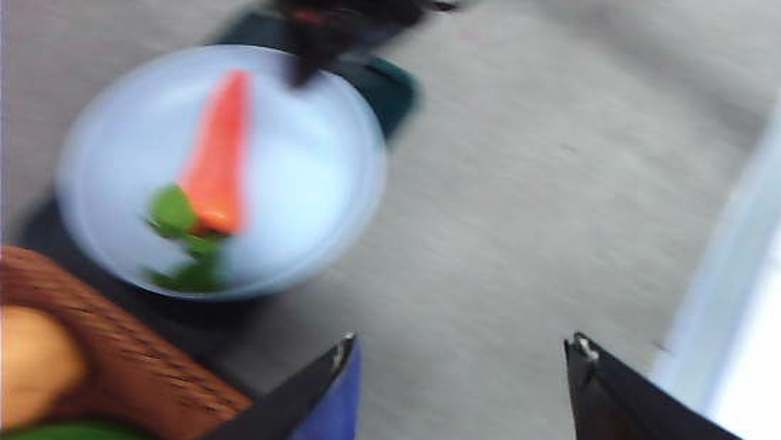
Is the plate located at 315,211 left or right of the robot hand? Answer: Left
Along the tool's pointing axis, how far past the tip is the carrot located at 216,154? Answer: ~29.6 centimetres
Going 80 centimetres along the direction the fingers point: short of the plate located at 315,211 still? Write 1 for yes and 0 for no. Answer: 0
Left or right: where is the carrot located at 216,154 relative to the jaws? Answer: Left
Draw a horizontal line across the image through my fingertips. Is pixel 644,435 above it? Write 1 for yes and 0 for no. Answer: 0
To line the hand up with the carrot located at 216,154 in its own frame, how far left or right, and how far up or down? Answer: Left 16.2 centimetres / down 3.2 centimetres
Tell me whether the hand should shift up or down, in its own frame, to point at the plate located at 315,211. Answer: Down
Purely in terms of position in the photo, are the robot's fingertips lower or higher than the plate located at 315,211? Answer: Lower
